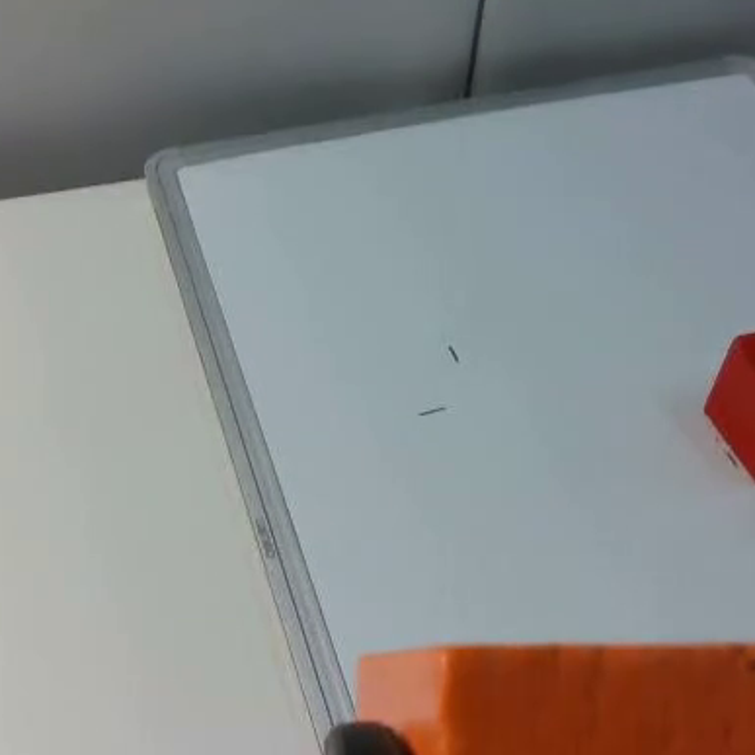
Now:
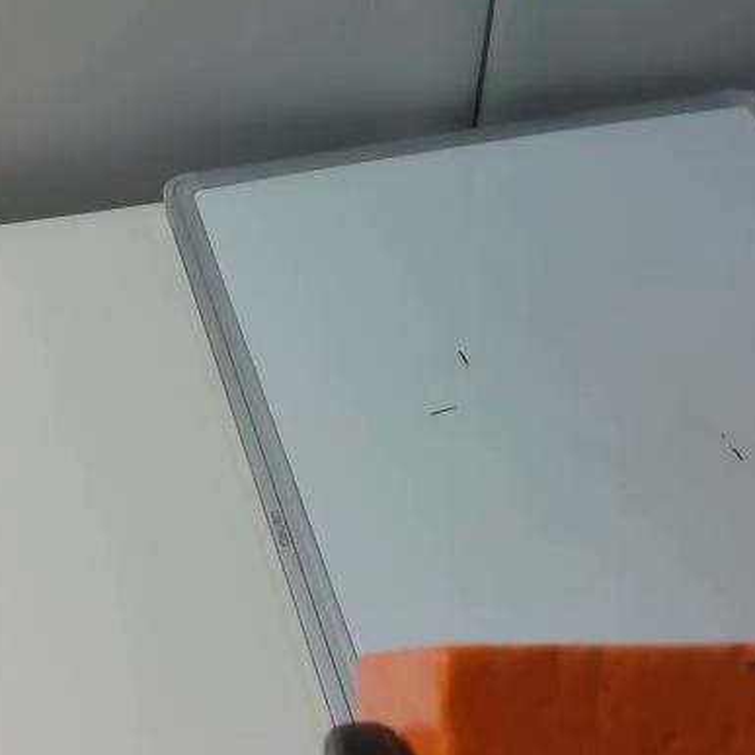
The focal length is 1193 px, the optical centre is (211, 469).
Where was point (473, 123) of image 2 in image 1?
[466, 93]
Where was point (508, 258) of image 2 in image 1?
[500, 242]
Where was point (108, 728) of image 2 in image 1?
[90, 750]
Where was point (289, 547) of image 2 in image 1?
[274, 557]
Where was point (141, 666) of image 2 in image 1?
[123, 684]
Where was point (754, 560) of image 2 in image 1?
[745, 571]
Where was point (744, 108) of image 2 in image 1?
[746, 76]
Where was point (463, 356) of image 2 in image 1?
[453, 352]
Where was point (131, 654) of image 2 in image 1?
[113, 671]
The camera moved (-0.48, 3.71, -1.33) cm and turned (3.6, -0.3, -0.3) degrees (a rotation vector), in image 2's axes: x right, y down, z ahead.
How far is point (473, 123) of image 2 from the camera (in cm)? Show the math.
Same point in image 1: (466, 93)
Lens distortion: small
Without the rotation = (466, 93) rotated by (-3.6, 0.3, 0.3) degrees = (470, 175)
Parallax in y = 175 - 123 = 52 px
Pixels from centre = 175 - 469 = -294 px
Depth = (focal length · move down - pixels from centre · move ahead) / parallax = (1193 · 3.71 - (-294) · (-1.33)) / 52 = (4426.03 - 391.02) / 52 = 4035.01 / 52 = 77.6 cm
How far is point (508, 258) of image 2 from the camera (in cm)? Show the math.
Same point in image 1: (500, 242)
Lens distortion: small
Without the rotation = (500, 242) rotated by (-3.6, 0.3, 0.3) degrees = (505, 320)
Parallax in y = 320 - 258 = 62 px
Pixels from centre = 320 - 469 = -149 px
Depth = (focal length · move down - pixels from centre · move ahead) / parallax = (1193 · 3.71 - (-149) · (-1.33)) / 62 = (4426.03 - 198.17) / 62 = 4227.86 / 62 = 68.2 cm
